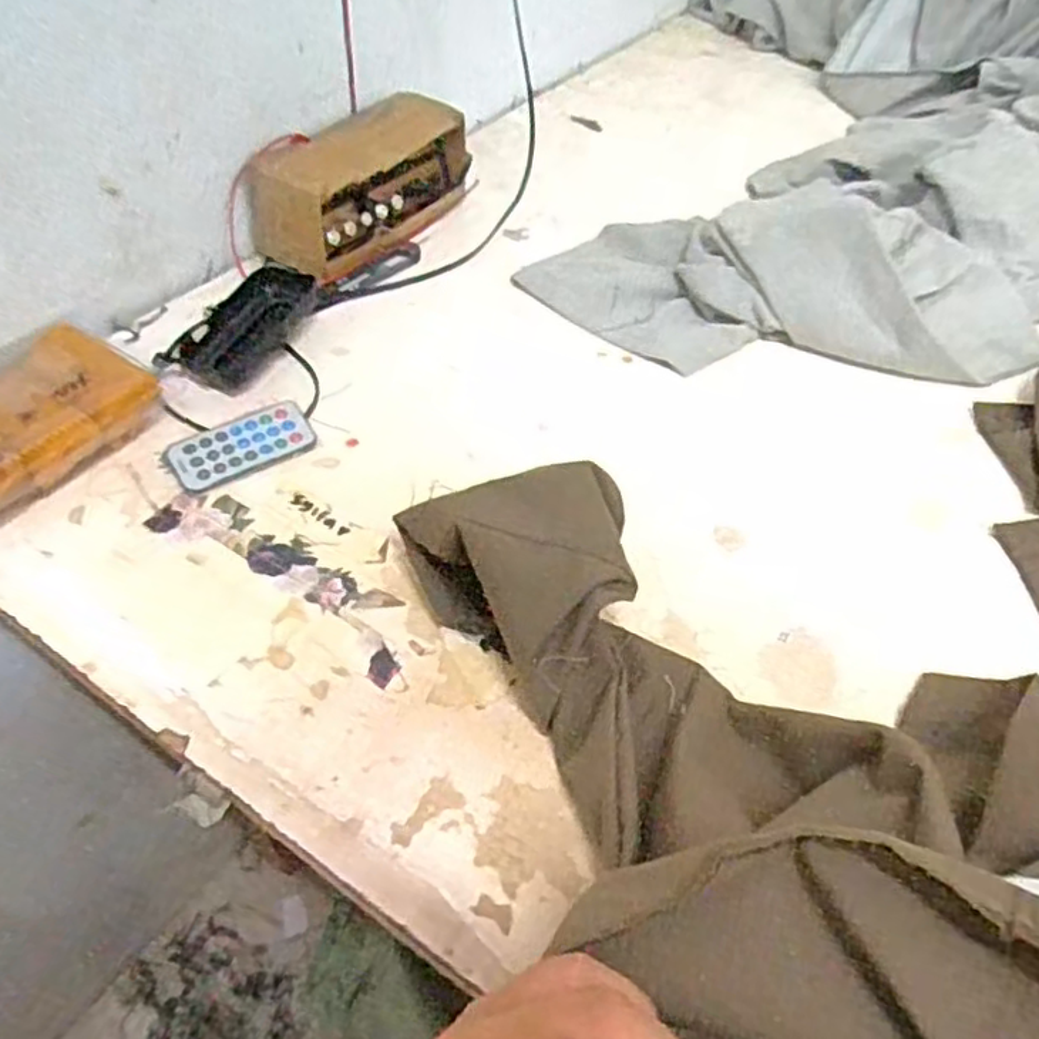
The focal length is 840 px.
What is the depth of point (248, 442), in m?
0.510
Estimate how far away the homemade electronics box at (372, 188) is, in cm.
66.7
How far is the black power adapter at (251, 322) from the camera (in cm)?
57.6
